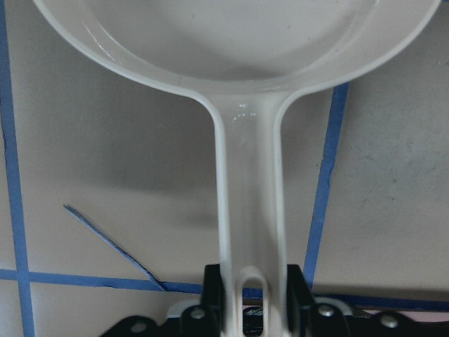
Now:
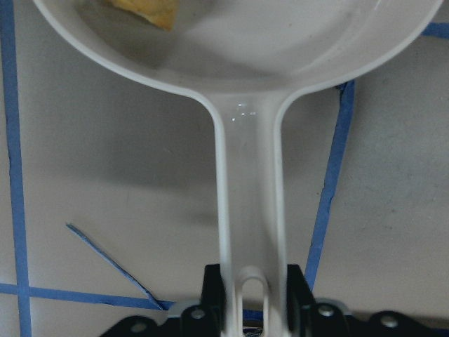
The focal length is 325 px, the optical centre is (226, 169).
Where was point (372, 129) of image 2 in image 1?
[370, 98]
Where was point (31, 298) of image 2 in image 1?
[31, 283]
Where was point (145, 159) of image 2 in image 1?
[142, 136]
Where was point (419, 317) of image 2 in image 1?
[424, 291]
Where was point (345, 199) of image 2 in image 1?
[346, 171]
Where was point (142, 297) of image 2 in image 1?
[144, 278]
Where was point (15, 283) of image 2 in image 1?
[14, 269]
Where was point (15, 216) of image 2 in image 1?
[13, 199]
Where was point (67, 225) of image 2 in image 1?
[65, 206]
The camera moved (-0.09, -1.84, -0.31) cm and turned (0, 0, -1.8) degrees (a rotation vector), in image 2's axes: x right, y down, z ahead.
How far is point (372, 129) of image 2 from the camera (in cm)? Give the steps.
Same point in image 1: (370, 98)
Lens distortion: small
Without the rotation = (370, 98) rotated by (0, 0, 1.8) degrees = (372, 103)
Shift in y = 103 - 129 = -26 px
Pixels from centre = 103 - 169 = -66 px
Depth = (focal length · move down - pixels from centre · move ahead) / shift = (325 · (-1.84) - (-66) · (-0.31)) / (-26) = (-598 - 20.46) / (-26) = -618.46 / (-26) = 23.8 cm
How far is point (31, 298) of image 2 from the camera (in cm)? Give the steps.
Same point in image 1: (31, 283)
Lens distortion: small
Without the rotation = (31, 283) rotated by (0, 0, 1.8) degrees = (28, 277)
Shift in y = 277 - 298 = -21 px
Pixels from centre = 277 - 169 = 108 px
Depth = (focal length · move down - pixels from centre · move ahead) / shift = (325 · (-1.84) - 108 · (-0.31)) / (-21) = (-598 - (-33.48)) / (-21) = -564.52 / (-21) = 26.9 cm
